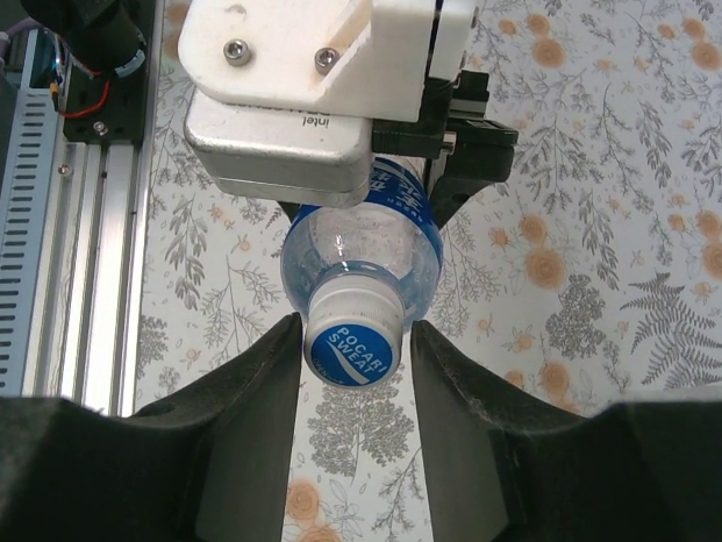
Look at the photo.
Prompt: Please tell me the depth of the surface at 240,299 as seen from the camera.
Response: about 411 mm

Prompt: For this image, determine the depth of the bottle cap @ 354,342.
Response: about 137 mm

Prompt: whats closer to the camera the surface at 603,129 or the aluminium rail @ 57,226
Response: the aluminium rail @ 57,226

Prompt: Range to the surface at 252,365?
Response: about 101 mm

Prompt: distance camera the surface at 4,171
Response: about 421 mm

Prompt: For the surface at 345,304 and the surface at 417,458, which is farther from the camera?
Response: the surface at 417,458

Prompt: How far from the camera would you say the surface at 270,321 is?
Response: about 409 mm

